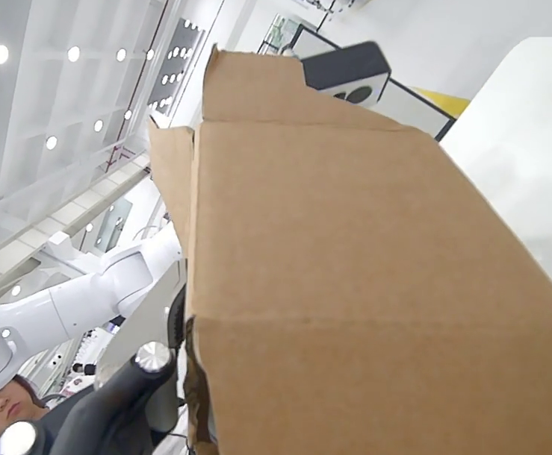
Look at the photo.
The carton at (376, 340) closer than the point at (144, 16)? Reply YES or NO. YES
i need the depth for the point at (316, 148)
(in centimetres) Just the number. 11.6
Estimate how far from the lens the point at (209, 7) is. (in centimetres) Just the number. 565.1
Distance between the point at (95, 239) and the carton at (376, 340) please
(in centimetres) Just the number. 643.4
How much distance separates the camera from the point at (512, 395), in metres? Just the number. 0.068
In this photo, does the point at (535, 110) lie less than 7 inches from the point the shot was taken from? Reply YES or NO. NO
